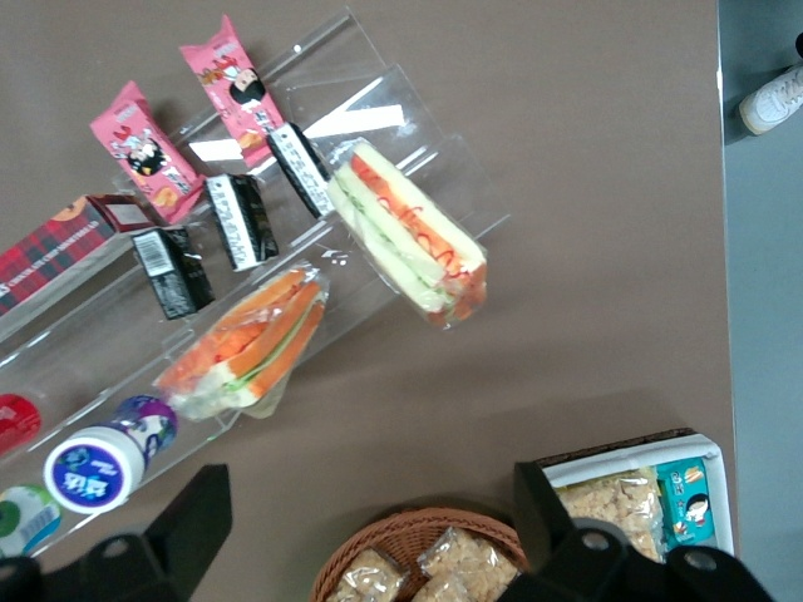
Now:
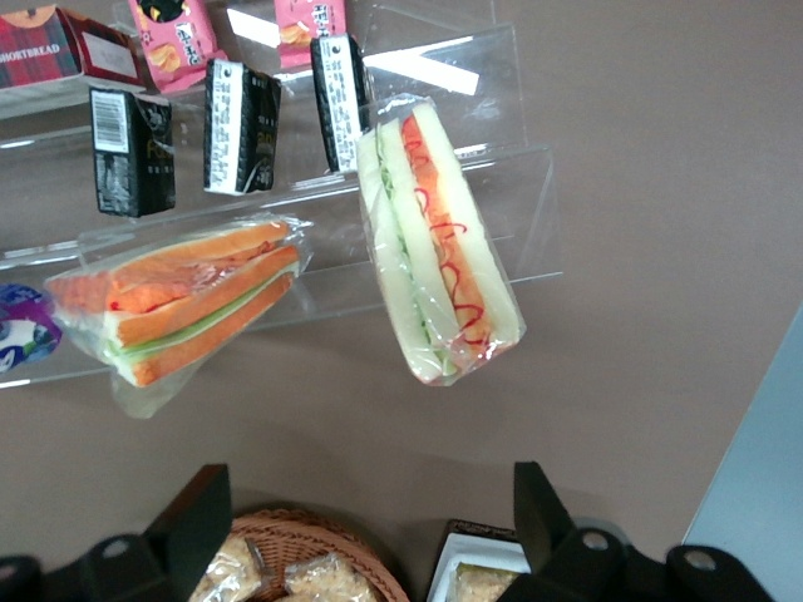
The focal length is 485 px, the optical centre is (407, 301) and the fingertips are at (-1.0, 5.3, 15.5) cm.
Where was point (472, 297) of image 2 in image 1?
[443, 247]
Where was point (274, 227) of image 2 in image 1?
[294, 273]
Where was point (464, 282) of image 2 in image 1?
[434, 240]
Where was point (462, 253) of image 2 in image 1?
[425, 224]
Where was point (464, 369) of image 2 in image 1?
[458, 293]
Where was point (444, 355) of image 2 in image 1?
[441, 290]
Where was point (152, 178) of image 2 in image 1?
[194, 281]
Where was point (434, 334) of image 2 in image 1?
[429, 280]
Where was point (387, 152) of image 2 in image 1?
[348, 186]
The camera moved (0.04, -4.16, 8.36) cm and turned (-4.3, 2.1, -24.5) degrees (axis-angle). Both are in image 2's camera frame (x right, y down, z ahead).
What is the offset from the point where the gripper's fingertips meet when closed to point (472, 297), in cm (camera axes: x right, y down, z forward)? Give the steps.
Same point in image 1: (443, 247)
Lens distortion: small
Without the rotation = (443, 247) rotated by (4.3, -2.1, 24.5) degrees = (453, 227)
Parallax in y = 227 - 297 = -70 px
Pixels from centre = 227 - 301 = -74 px
Depth = (focal length · move down - pixels from centre · move ahead) / parallax = (485 · (-4.16) - (-74) · 8.36) / (-70) = (-2017.6 - (-618.64)) / (-70) = -1398.96 / (-70) = 20.0 cm
Right of the camera = (x - centre x) · depth / focal length = (472 - 407) · 20.0 / 485 = 2.7 cm
Down from the camera = (y - centre y) · depth / focal length = (297 - 301) · 20.0 / 485 = -0.2 cm
Offset = (right, down, depth) - fingertips = (2.7, -0.2, 20.0) - (-1.0, 5.3, 15.5) = (3.7, -5.5, 4.5) cm
Between the fingers? no
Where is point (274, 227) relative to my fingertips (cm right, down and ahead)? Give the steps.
Same point in image 1: (294, 273)
Lens distortion: small
Without the rotation = (294, 273) rotated by (4.3, -2.1, 24.5) degrees = (304, 188)
Parallax in y = 188 - 227 = -39 px
Pixels from centre = 188 - 301 = -113 px
Depth = (focal length · move down - pixels from centre · move ahead) / parallax = (485 · (-4.16) - (-113) · 8.36) / (-39) = (-2017.6 - (-944.68)) / (-39) = -1072.92 / (-39) = 27.5 cm
Right of the camera = (x - centre x) · depth / focal length = (274 - 407) · 27.5 / 485 = -7.5 cm
Down from the camera = (y - centre y) · depth / focal length = (227 - 301) · 27.5 / 485 = -4.2 cm
Offset = (right, down, depth) - fingertips = (-7.5, -4.2, 27.5) - (-1.0, 5.3, 15.5) = (-6.5, -9.5, 12.0) cm
Between the fingers? no
